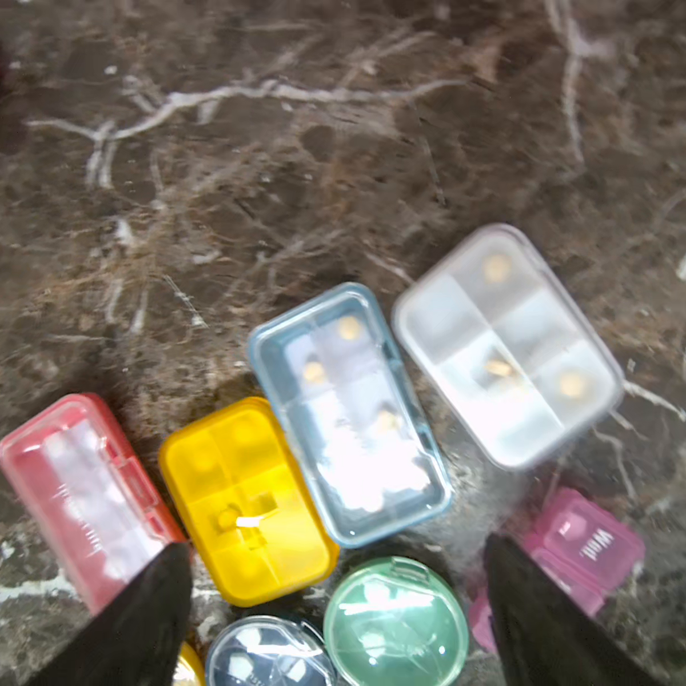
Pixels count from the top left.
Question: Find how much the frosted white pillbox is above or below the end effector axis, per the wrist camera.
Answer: up 1.5cm

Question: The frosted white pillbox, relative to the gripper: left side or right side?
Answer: right

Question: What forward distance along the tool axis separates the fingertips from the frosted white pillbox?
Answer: about 9.6cm

